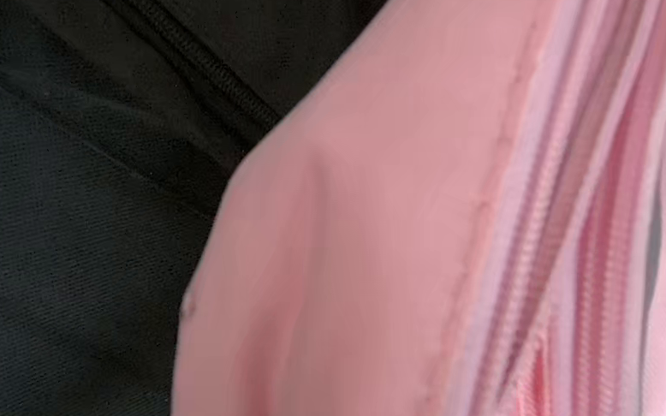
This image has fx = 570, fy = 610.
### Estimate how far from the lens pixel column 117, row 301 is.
approximately 18.0 cm

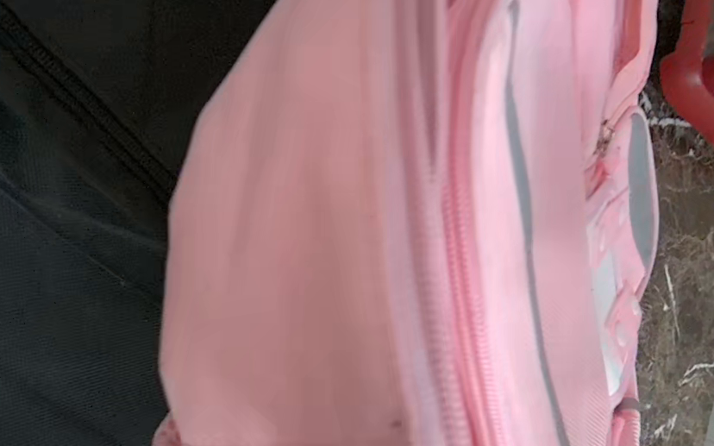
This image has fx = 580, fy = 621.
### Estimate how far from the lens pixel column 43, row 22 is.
approximately 19.7 cm

